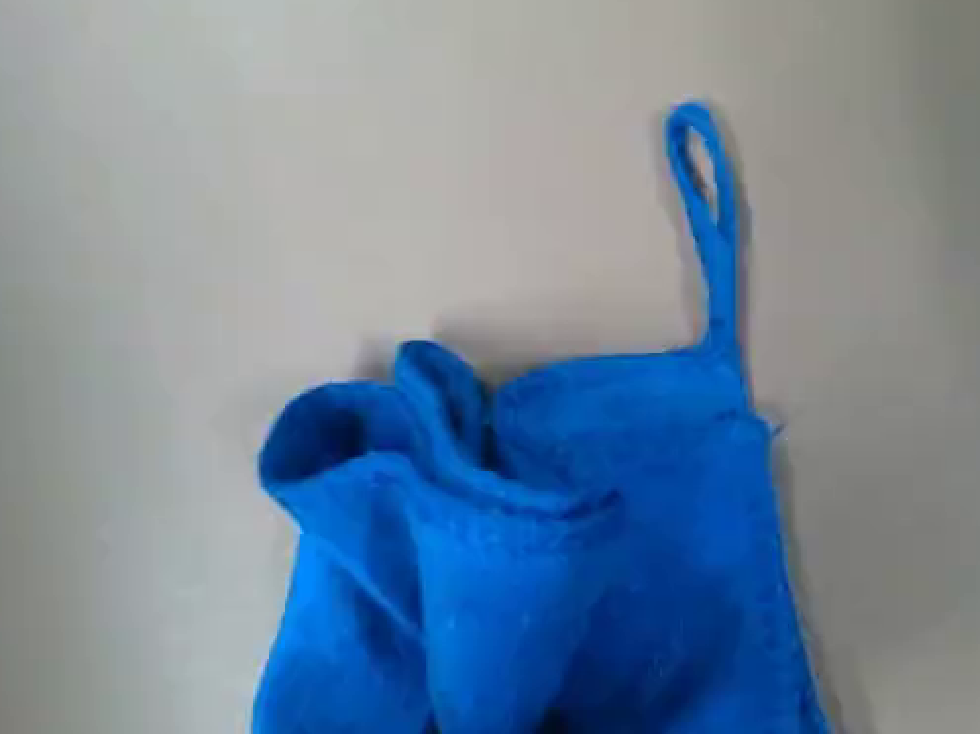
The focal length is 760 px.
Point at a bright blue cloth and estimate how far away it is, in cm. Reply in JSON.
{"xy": [550, 546], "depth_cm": 13.5}
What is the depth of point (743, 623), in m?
0.149
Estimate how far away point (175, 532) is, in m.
0.172
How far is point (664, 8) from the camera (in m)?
0.146
